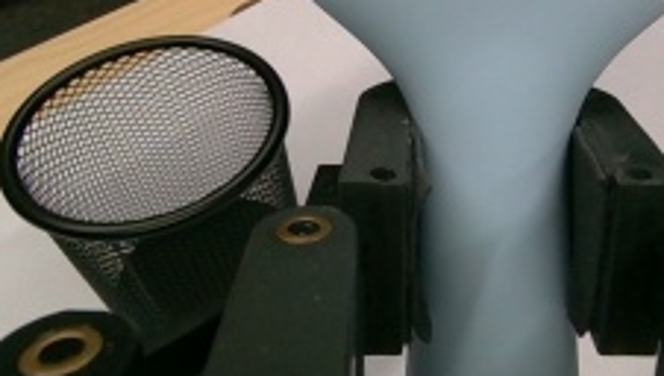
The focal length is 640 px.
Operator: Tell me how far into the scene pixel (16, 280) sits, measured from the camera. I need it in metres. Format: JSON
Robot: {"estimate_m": 0.309}
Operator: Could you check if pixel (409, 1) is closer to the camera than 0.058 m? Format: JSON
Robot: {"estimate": false}
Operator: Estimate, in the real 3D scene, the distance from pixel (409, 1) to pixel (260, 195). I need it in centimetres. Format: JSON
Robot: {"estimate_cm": 13.4}
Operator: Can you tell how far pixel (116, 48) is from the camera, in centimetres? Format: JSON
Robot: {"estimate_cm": 24.5}
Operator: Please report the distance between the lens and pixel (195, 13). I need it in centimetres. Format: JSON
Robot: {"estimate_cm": 47.0}
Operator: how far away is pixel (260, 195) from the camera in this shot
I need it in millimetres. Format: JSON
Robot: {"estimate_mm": 213}
